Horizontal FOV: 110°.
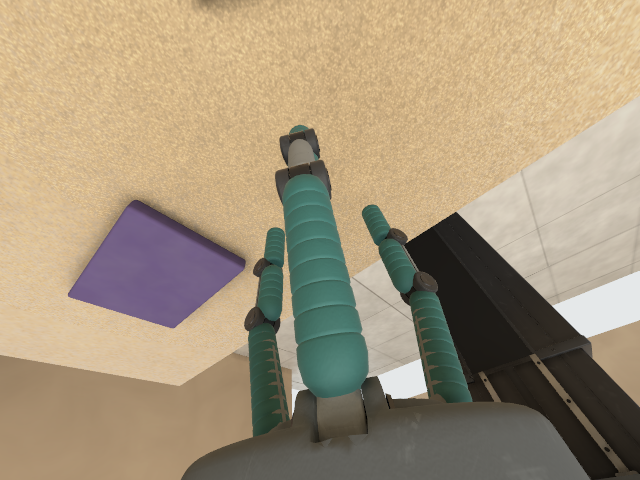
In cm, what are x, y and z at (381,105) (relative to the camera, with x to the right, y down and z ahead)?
(6.4, -14.0, 23.6)

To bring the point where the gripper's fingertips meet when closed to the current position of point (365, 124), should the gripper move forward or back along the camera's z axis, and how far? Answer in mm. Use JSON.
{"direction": "forward", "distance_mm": 72}

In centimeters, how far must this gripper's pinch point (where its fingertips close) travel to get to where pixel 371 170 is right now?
14.0

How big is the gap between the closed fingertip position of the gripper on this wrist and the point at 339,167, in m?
0.121

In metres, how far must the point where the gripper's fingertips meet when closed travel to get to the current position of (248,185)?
0.141

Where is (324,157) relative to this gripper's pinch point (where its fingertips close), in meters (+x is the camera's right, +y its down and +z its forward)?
(0.007, -0.071, 0.091)

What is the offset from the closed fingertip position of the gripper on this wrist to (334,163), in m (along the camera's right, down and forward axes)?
(0.019, -0.066, 0.097)

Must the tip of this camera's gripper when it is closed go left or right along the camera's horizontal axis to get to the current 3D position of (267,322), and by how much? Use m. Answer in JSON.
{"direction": "left", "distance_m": 0.030}

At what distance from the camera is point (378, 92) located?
22.8 centimetres

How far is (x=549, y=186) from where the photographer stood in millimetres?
1248

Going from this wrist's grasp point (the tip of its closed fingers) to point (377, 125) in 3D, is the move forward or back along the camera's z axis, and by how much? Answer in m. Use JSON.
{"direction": "forward", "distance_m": 0.074}

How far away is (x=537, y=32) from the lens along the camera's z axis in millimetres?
210

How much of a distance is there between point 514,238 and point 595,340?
2746 mm

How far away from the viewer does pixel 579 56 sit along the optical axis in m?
0.226

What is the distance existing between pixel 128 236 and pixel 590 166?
193.1 cm

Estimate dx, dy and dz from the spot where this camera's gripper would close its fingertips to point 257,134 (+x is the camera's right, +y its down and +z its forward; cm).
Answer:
(-6.5, -8.7, 6.7)

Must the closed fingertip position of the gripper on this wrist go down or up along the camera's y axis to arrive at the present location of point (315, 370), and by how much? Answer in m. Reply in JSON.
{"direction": "down", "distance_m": 0.051}

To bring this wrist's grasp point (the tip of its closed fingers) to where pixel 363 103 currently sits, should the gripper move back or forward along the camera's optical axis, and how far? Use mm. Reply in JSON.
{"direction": "forward", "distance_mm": 59}

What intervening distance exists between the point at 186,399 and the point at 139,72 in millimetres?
2101

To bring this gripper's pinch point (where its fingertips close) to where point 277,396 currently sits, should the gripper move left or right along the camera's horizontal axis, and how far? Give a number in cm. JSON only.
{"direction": "left", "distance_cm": 1.7}
